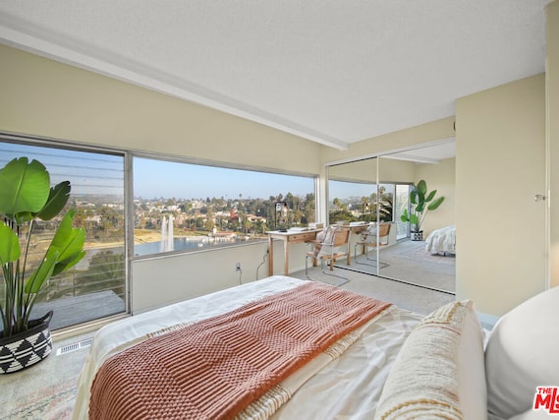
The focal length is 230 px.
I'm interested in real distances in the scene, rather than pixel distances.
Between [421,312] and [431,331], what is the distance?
2407 mm

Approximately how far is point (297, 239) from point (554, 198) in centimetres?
291

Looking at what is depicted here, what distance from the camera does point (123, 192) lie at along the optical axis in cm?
247

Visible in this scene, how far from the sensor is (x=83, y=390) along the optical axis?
1039mm

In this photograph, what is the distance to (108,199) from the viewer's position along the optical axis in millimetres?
2370

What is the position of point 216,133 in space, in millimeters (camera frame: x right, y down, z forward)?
(-922, -1101, 3209)

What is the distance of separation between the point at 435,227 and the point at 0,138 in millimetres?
5775

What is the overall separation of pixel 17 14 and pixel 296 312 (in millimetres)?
2685

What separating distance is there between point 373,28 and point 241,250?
301 centimetres

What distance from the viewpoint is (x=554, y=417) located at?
50 cm

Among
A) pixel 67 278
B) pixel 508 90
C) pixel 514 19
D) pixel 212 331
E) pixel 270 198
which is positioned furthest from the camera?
pixel 270 198

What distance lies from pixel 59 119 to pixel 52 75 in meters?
0.40

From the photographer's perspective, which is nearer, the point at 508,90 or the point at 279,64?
the point at 279,64

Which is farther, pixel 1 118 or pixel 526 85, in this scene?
pixel 526 85

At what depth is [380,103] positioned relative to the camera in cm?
287

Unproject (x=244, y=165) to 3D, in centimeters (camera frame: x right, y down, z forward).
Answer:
(-59, -71, 361)

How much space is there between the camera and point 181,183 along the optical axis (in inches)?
117

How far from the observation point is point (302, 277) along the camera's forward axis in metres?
4.08

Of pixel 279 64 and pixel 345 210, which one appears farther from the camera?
pixel 345 210

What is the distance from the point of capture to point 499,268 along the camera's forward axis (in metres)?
2.61

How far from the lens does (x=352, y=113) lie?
313 centimetres

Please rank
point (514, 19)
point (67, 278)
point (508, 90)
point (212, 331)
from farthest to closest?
point (508, 90) → point (67, 278) → point (514, 19) → point (212, 331)

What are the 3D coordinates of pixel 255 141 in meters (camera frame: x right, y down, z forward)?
(-0.41, -1.14, 3.74)
